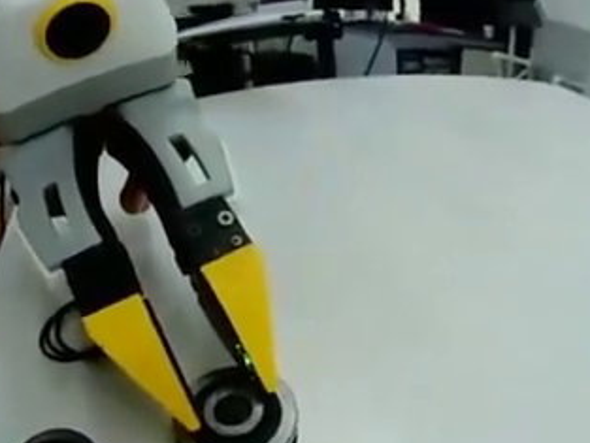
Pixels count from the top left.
measured depth of the point at (483, 166): 33.4 cm
excess range of the point at (240, 204) relative to the point at (449, 417): 14.4 cm
distance from the point at (449, 417) to the point at (38, 29): 20.1 cm
distance from camera to the point at (393, 131): 41.2 cm
farther target (the point at (38, 29), the point at (526, 174)): The point at (526, 174)
dist the point at (393, 131) to the point at (483, 166): 11.1 cm
the point at (406, 59) camera distance: 199.0 cm
